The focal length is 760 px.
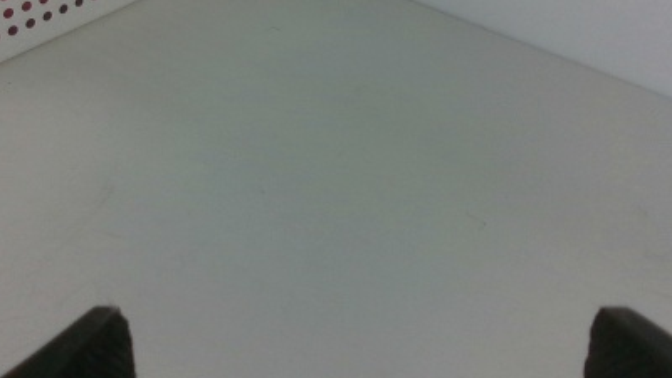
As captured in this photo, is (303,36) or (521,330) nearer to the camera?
(521,330)

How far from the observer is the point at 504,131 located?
0.577 m

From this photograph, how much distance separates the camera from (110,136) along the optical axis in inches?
21.91

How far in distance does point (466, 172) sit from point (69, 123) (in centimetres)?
29.5

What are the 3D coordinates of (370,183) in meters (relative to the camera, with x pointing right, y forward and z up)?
(0.024, 0.531, 0.004)

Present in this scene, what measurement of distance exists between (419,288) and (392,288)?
1.6 centimetres

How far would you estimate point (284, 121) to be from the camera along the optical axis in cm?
57.5

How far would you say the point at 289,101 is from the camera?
23.38 inches

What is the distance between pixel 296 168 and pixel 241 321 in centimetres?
13.3

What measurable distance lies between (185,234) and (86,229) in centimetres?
6.4

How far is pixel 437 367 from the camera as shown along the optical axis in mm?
425

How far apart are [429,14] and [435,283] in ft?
1.042

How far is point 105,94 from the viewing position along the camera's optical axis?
23.31 inches

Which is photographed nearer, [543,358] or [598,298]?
[543,358]

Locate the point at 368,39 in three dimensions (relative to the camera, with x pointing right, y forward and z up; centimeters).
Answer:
(2.9, 66.3, 13.1)

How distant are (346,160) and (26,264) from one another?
22.4 cm

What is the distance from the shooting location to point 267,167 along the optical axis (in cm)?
53.7

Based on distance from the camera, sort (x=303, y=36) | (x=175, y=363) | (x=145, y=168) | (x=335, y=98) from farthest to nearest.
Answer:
(x=303, y=36), (x=335, y=98), (x=145, y=168), (x=175, y=363)

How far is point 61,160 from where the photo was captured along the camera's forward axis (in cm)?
53.7

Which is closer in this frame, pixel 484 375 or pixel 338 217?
pixel 484 375

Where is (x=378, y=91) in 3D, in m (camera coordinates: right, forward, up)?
(0.034, 0.608, 0.078)

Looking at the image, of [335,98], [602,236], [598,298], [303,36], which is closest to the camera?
[598,298]

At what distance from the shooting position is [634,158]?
21.94 inches
